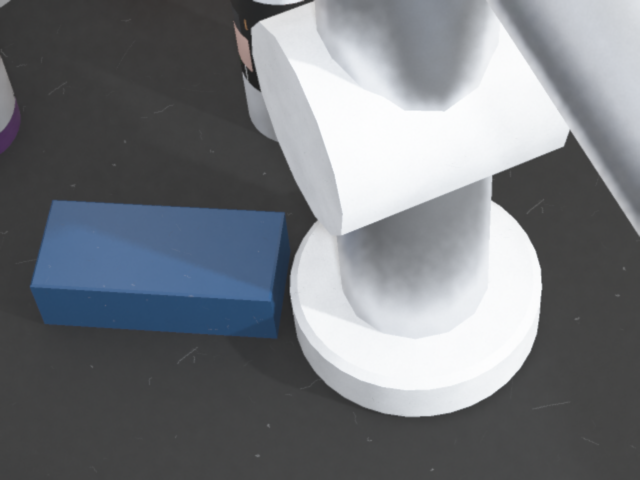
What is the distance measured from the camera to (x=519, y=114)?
25.12 inches

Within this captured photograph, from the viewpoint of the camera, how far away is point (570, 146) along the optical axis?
87.4 centimetres

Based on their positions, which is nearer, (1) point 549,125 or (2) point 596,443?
(1) point 549,125

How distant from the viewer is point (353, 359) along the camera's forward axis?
76.5cm

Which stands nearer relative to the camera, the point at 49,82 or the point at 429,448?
the point at 429,448

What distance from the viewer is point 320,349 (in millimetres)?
772

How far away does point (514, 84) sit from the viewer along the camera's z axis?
631mm

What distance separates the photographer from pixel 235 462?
2.546 feet

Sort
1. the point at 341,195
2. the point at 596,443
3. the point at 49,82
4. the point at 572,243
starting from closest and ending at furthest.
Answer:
1. the point at 341,195
2. the point at 596,443
3. the point at 572,243
4. the point at 49,82

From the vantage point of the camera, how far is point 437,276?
0.727m

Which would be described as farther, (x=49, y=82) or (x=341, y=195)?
(x=49, y=82)

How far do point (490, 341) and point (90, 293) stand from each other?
20.5 centimetres

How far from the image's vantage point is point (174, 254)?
804mm

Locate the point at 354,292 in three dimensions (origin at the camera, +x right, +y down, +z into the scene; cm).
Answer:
(1.7, 2.6, 76.1)

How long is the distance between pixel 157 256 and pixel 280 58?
0.200 metres

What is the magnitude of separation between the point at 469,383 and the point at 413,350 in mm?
32

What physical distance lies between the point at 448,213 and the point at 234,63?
0.914ft

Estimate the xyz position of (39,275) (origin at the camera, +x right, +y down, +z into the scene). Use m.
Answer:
(-0.144, 0.018, 0.802)

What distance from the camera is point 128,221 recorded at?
818mm

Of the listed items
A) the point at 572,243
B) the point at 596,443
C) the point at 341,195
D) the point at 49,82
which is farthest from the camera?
the point at 49,82

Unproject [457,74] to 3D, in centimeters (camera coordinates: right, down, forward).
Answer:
(5.4, -6.5, 61.0)

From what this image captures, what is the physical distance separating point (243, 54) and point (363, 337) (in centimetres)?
17.8

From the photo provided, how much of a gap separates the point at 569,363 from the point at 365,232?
153 millimetres
